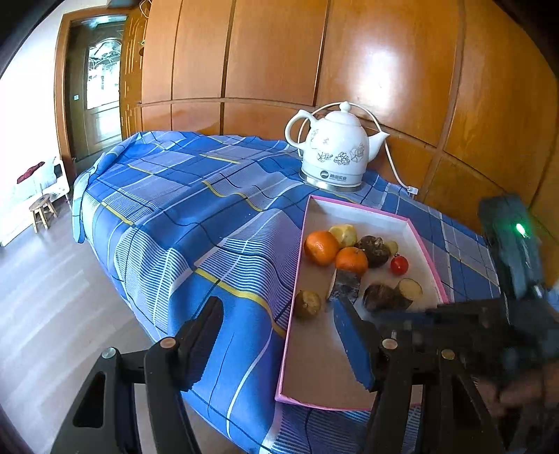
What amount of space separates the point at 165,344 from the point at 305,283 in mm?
183

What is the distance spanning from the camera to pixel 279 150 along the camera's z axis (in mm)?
639

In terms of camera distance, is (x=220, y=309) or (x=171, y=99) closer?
(x=220, y=309)

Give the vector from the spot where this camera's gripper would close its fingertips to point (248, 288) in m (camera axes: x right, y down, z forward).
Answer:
(-0.028, 0.009, 0.075)

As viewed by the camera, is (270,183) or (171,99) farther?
(171,99)

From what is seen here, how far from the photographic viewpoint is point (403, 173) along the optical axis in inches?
20.45

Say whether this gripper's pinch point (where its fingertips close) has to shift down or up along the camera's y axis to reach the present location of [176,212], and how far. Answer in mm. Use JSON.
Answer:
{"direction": "up", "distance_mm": 83}

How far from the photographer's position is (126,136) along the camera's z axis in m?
1.828

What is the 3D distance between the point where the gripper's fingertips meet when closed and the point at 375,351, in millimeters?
73

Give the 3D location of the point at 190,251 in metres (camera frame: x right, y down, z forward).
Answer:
(-0.104, 0.009, 0.242)

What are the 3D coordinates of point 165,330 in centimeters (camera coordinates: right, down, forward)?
(-12.9, 10.1, 20.8)

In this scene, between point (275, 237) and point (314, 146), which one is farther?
point (314, 146)

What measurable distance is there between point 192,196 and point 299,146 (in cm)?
27.0

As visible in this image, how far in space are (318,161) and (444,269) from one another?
0.330 meters

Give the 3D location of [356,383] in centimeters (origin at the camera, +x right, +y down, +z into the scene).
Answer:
(7.0, 12.3, 15.0)

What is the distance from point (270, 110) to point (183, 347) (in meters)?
0.746

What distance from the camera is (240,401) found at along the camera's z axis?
127 mm

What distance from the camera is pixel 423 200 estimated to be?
1.709 ft

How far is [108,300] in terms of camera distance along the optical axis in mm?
771

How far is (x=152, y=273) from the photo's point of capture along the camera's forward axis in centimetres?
22.7

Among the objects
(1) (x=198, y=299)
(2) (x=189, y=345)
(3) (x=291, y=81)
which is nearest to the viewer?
(2) (x=189, y=345)

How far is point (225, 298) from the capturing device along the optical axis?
0.211m

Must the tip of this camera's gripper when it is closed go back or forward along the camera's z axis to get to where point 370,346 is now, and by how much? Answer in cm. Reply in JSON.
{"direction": "back", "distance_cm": 5.9}

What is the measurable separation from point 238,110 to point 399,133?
566 millimetres

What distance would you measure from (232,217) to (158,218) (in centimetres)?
11.6

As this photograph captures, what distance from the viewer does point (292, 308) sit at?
17.5cm

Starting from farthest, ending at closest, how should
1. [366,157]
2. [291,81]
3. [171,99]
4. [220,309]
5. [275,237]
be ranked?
[171,99]
[291,81]
[366,157]
[275,237]
[220,309]
